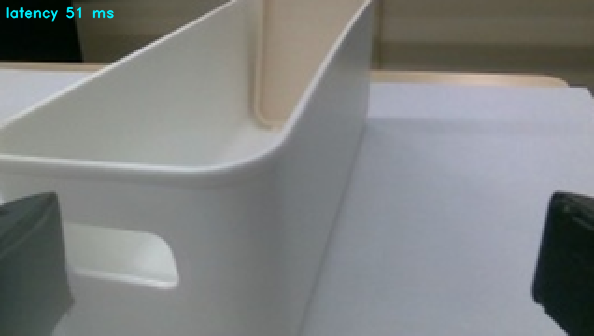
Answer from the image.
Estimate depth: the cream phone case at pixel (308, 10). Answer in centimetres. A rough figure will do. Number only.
35
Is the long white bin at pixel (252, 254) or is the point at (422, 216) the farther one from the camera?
point at (422, 216)
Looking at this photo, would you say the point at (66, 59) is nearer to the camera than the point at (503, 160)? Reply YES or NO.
NO
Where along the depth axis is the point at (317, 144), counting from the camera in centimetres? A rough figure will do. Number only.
18
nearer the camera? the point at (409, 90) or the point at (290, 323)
point at (290, 323)
